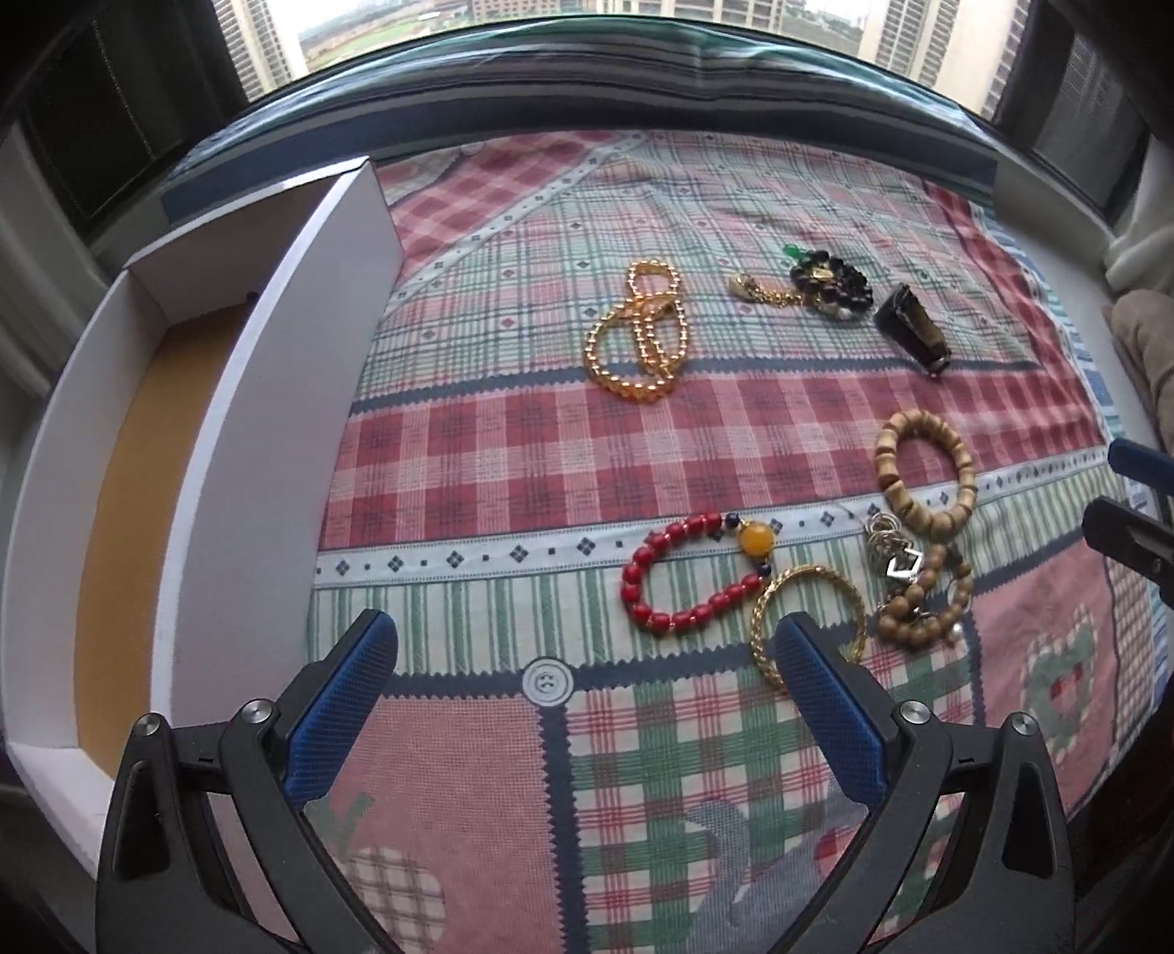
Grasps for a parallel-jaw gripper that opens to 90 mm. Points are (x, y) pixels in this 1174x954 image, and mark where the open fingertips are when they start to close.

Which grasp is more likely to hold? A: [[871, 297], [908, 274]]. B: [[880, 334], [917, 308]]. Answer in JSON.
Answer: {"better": "B", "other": "slips"}

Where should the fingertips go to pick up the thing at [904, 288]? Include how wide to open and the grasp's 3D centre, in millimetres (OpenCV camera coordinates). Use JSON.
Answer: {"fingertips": [[914, 373], [931, 316]], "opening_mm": 84, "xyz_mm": [255, -108, 256]}

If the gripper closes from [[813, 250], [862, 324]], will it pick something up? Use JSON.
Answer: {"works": true}

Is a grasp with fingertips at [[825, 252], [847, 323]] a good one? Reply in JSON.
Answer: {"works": true}

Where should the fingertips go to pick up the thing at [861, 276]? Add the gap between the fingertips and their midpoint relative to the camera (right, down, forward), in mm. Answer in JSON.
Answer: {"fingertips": [[804, 250], [858, 322]], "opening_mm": 82, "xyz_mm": [188, -154, 282]}

